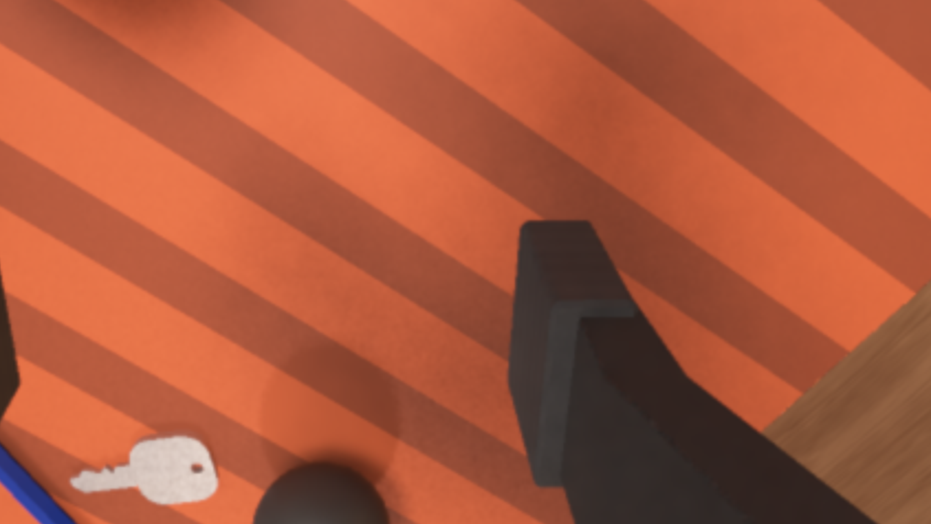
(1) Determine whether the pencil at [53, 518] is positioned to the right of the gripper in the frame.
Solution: no
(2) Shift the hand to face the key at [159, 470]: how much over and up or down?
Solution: left by 4.8 cm and down by 13.3 cm
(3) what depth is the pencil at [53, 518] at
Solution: 27.5 cm
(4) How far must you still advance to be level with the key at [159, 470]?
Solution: 12.6 cm
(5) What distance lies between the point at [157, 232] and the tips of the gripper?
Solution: 14.6 cm
